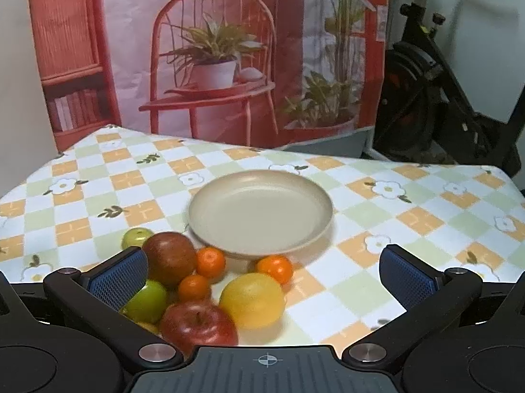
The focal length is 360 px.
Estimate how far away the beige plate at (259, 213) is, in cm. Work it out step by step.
Physical size ≈ 19.9 cm
Opposite edges: (189, 224), (331, 201)
Size in pixels = √((331 - 189)² + (224 - 201)²) = 144 px
Distance = focal length × physical size / size in pixels = 360 × 19.9 / 144 = 49.7 cm
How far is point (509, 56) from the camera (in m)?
1.17
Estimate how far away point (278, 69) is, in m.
1.21
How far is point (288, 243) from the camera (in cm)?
45.1
